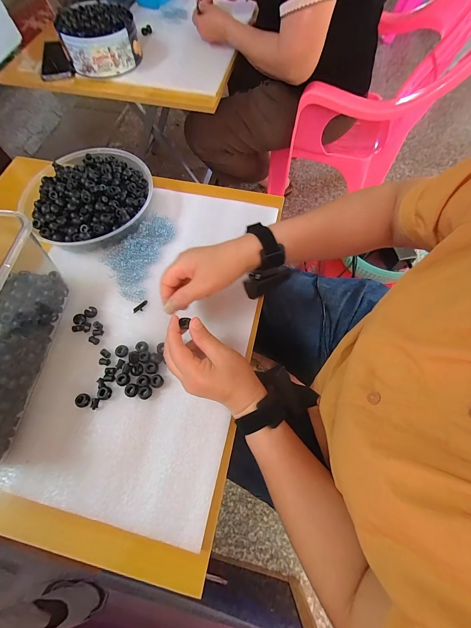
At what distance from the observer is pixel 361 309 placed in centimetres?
45.4

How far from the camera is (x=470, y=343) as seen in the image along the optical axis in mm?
202

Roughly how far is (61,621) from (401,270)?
0.89m

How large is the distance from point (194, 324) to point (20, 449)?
0.908 ft

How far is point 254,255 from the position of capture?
1.136ft

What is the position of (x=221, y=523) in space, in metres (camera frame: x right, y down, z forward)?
(-0.037, 0.553, 0.709)

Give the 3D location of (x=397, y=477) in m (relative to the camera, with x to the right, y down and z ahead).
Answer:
(0.117, 0.119, 0.193)

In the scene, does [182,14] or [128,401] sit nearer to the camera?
[128,401]

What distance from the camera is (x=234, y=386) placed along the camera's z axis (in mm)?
313

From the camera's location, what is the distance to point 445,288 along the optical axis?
244 millimetres

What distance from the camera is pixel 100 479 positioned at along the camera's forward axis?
1.079ft

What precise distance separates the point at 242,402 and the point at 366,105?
0.73m

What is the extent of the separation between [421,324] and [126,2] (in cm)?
115.4

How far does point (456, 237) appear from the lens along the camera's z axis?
0.26 meters

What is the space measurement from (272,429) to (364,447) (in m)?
0.11

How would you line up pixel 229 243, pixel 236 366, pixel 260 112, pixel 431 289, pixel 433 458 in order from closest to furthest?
pixel 433 458
pixel 431 289
pixel 236 366
pixel 229 243
pixel 260 112

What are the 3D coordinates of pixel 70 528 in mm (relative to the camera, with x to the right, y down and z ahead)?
(-199, 258, 326)

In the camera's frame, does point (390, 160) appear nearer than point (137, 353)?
No

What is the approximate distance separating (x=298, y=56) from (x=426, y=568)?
0.83m

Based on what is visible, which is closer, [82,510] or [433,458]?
[433,458]

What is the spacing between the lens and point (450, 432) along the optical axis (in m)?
0.20

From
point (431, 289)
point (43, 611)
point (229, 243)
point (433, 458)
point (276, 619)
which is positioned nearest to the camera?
point (433, 458)

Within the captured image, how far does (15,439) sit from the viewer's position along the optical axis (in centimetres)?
34.9
